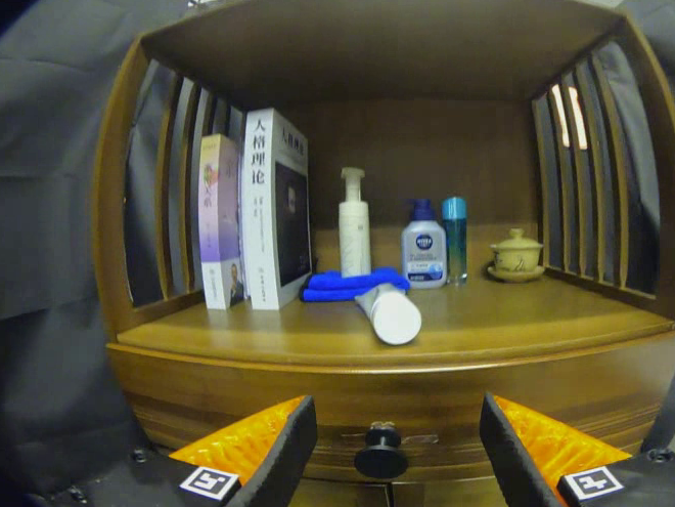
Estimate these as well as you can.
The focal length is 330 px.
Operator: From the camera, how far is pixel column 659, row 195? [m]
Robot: roughly 0.196 m
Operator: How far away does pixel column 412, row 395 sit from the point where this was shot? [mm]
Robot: roughly 212 mm
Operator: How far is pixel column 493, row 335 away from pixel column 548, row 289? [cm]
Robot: roughly 20.6 cm
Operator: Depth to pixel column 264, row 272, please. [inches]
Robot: roughly 15.1 in
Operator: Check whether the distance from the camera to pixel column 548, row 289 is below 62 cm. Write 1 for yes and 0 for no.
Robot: 1
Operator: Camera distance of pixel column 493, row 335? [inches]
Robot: roughly 9.5 in
